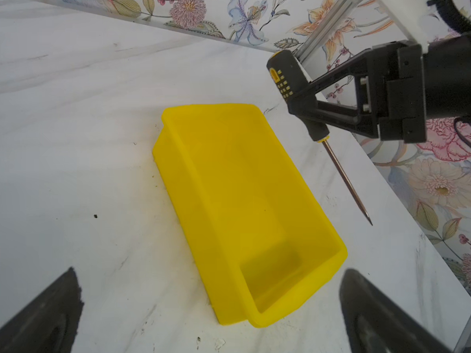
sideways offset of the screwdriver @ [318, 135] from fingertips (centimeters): right by 10
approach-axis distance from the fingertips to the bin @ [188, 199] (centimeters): 17
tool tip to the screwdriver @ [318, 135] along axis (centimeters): 17
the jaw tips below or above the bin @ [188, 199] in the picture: below
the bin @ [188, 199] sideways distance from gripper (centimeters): left by 3
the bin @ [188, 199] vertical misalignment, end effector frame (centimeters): down by 10
